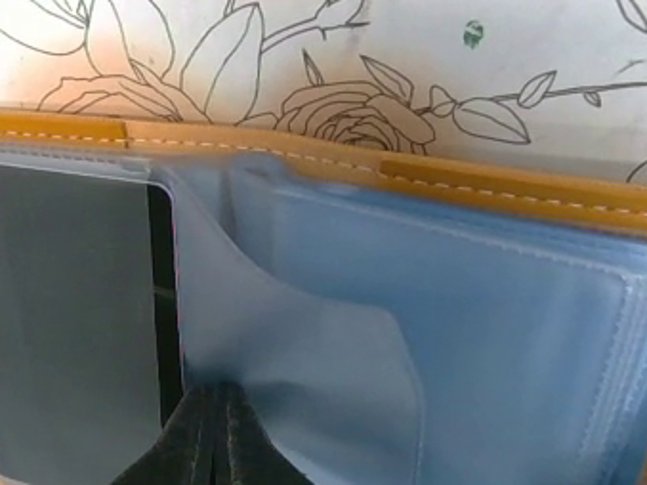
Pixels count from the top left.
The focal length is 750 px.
From the lens, pixel column 562, row 350 is about 12.8 centimeters away.
From the lens, pixel column 220, row 470 is about 9.8 centimeters away.
From the lens, pixel column 527, row 224 is about 12.2 centimeters away.
From the lens, pixel column 252, row 371 is about 14.5 centimeters away.
From the lens, pixel column 520, row 159 is about 12.1 centimeters away.
From the lens, pixel column 233, row 20 is about 11.7 centimeters away.
Looking through the camera, pixel column 81, row 281 is about 14.2 centimeters away.
